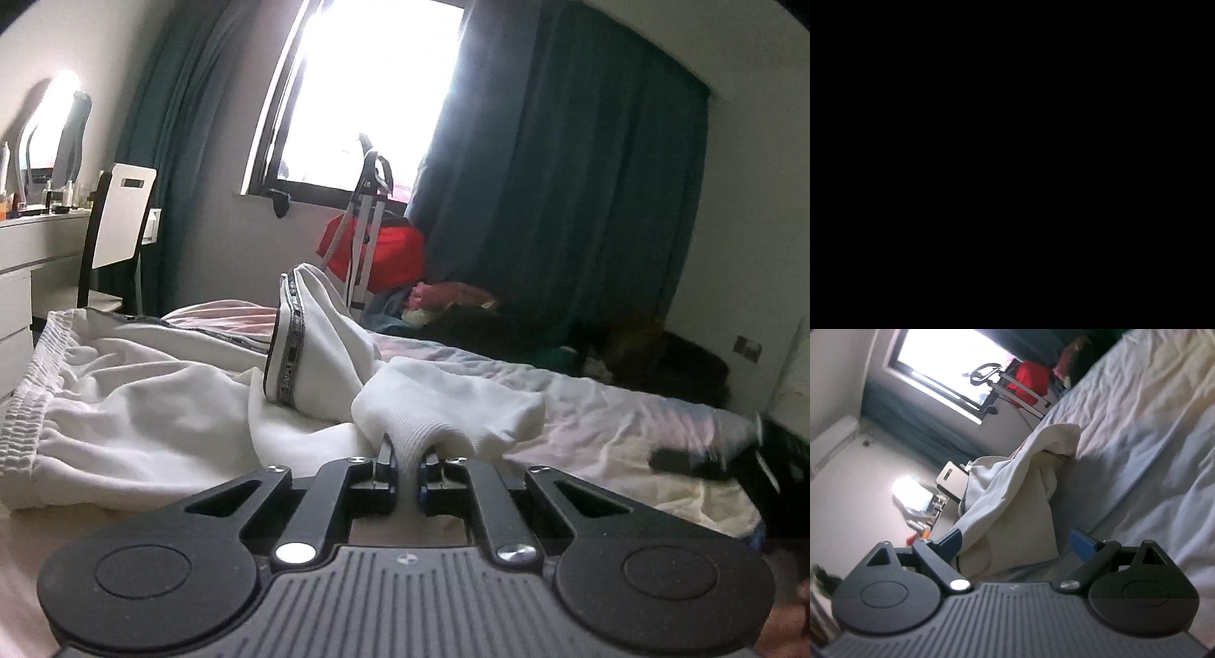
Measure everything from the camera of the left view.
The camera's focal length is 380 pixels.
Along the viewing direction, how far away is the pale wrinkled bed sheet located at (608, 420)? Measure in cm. 64.3 cm
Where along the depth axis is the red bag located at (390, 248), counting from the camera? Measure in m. 1.347 m
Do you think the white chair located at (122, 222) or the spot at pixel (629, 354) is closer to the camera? the white chair located at (122, 222)
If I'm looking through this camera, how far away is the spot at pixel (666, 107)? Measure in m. 1.384 m
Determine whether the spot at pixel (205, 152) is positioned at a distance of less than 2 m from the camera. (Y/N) Y
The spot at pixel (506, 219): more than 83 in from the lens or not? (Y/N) N
